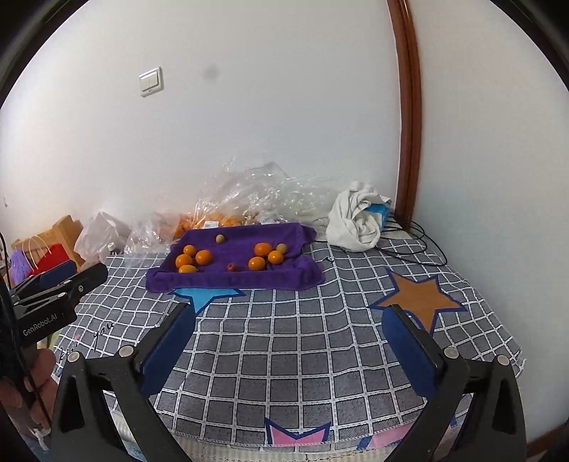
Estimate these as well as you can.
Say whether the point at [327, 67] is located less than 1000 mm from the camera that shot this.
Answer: Yes
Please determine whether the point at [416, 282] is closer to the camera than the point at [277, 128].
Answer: Yes
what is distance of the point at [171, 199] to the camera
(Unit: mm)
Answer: 689
